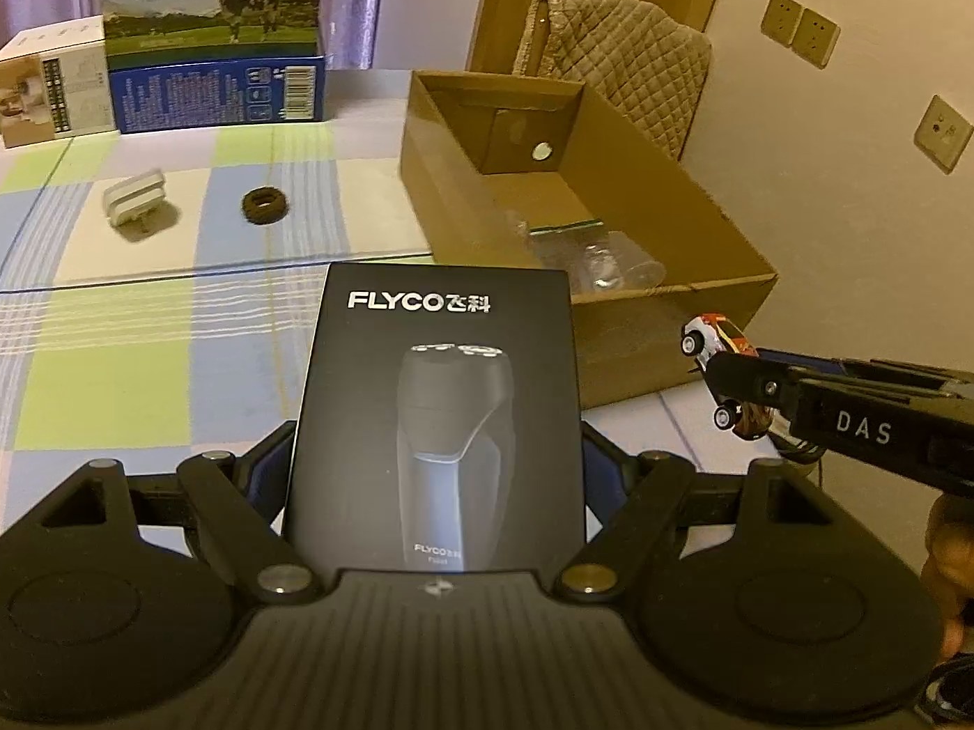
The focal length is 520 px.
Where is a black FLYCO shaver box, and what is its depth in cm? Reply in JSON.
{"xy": [438, 441], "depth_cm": 13.1}
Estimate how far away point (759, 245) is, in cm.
85.8
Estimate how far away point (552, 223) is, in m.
0.567
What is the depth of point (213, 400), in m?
0.349
